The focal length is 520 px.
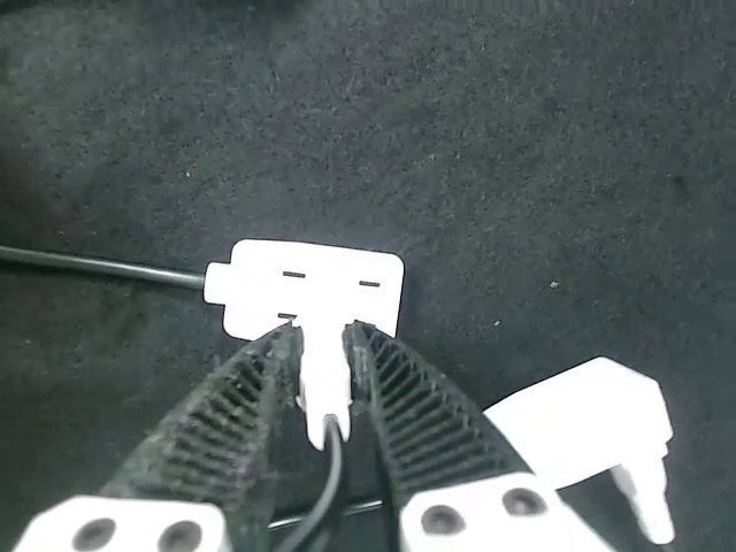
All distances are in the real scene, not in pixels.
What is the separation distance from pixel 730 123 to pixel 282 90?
0.505 ft

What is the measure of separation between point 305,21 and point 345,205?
0.193 feet

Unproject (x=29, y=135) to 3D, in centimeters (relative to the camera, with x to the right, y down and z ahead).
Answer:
(-10.0, -4.0, 15.8)

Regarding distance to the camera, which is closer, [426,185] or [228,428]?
[228,428]

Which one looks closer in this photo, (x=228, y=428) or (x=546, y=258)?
(x=228, y=428)

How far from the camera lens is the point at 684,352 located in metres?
0.181

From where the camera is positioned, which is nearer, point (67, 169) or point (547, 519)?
point (547, 519)

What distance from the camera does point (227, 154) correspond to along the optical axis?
0.164m

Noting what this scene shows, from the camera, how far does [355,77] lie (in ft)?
0.548

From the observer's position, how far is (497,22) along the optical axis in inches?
6.74

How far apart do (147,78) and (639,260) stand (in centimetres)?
17.0

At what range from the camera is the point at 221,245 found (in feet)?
0.538

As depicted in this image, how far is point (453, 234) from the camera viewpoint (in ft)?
0.563

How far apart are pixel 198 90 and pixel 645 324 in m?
0.166

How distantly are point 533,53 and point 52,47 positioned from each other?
15.0cm

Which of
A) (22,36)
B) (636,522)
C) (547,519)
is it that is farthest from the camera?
(636,522)

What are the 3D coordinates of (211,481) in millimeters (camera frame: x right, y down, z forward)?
(-24, 33, 82)

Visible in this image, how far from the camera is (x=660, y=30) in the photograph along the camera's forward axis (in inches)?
6.98

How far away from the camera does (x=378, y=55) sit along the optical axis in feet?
0.550

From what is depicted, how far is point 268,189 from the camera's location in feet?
0.542

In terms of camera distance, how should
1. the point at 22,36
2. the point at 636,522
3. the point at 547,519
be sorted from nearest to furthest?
the point at 547,519 < the point at 22,36 < the point at 636,522

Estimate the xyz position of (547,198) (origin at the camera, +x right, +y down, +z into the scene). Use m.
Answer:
(0.062, -0.023, 0.175)

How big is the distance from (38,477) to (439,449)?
0.136m
